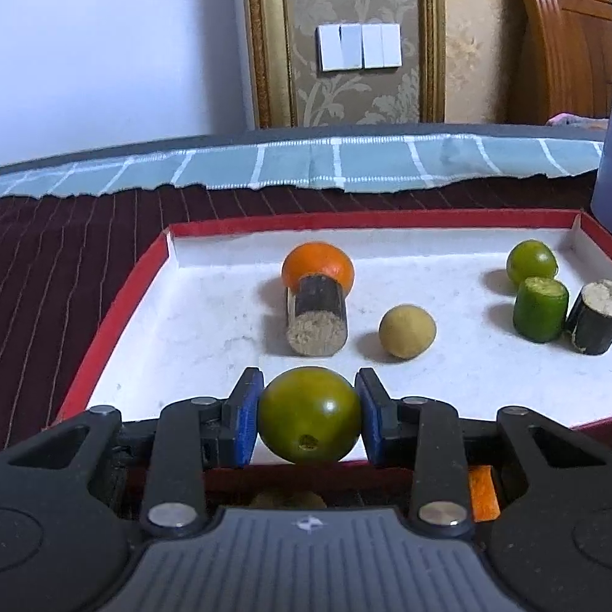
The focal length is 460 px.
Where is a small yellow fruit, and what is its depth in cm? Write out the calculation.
Location: (407, 330)
Edges: (386, 351), (426, 311)
Size in pixels = sqrt((426 - 386)^2 + (351 - 311)^2) = 57 px
Actual size ≈ 3.0 cm
Depth = focal length * actual size / size in pixels = 460 * 3.0 / 57 = 24.2 cm
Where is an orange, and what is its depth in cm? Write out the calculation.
Location: (311, 257)
Edges: (282, 265), (353, 269)
Size in pixels = sqrt((353 - 282)^2 + (269 - 265)^2) = 71 px
Actual size ≈ 4.3 cm
Depth = focal length * actual size / size in pixels = 460 * 4.3 / 71 = 27.9 cm
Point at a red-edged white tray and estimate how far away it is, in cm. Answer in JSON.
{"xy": [198, 313], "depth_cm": 28.6}
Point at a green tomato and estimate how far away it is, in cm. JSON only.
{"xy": [307, 407], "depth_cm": 12.8}
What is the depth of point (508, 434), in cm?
8.4
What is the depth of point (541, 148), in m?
0.530
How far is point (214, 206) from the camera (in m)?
0.426
